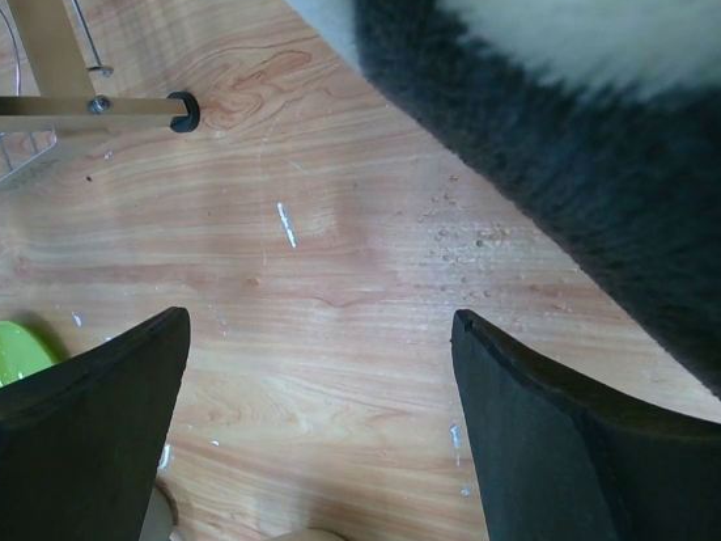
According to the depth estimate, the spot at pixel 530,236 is 22cm from the camera.
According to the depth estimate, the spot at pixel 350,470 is 31cm from the camera.
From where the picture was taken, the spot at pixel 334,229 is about 27cm away.
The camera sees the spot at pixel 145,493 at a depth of 12cm.
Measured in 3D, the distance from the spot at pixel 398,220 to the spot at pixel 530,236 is 6cm.
